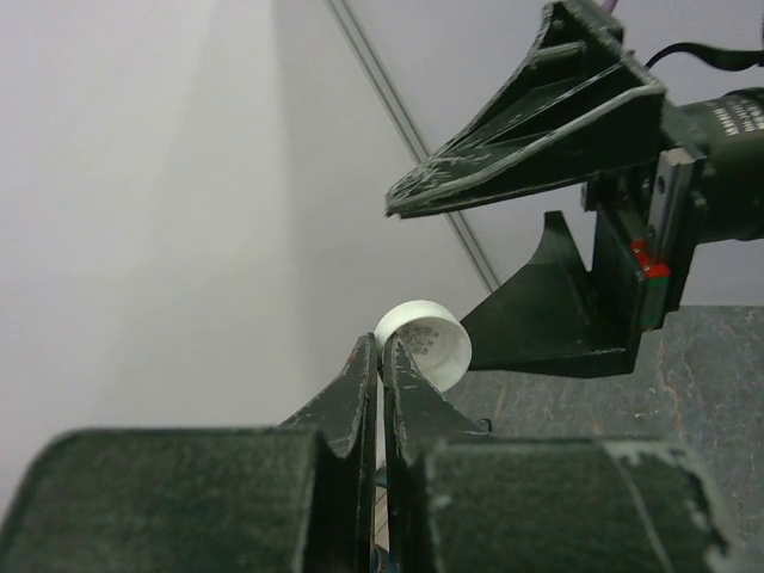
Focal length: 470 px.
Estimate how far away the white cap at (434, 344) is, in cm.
15.5
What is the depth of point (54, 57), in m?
0.584
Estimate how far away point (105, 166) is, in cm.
61.6
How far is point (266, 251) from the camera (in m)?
0.753
